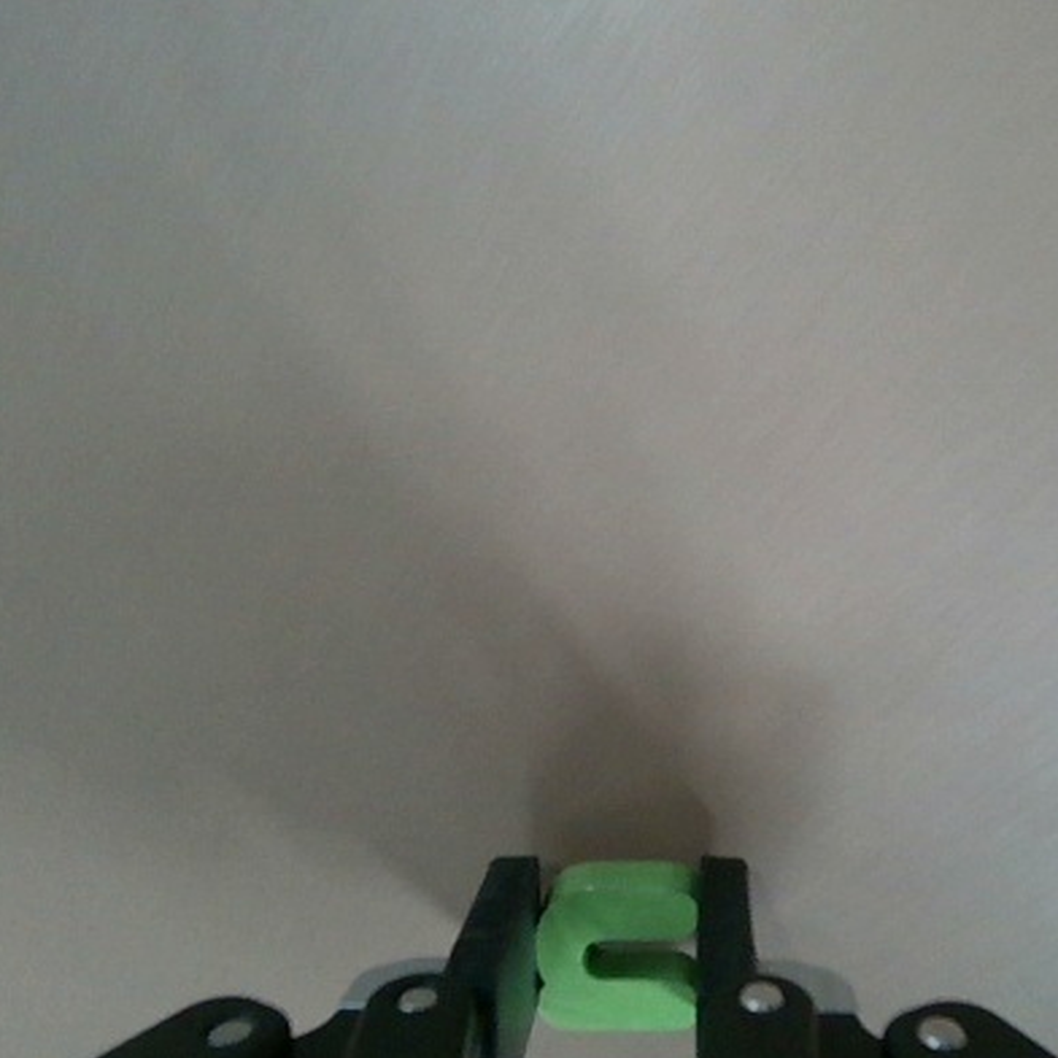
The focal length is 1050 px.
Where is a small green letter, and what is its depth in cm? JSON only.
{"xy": [619, 910], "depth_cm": 14.4}
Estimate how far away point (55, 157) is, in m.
0.143
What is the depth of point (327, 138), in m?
0.143
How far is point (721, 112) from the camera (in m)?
0.143
